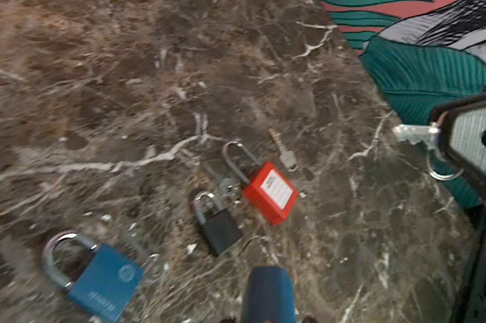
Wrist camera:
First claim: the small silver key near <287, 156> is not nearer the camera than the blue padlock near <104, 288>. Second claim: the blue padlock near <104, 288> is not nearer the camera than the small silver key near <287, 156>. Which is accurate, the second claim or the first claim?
the first claim
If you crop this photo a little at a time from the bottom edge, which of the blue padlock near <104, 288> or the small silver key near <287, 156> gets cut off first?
the blue padlock
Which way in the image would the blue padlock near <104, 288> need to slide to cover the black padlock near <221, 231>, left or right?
right
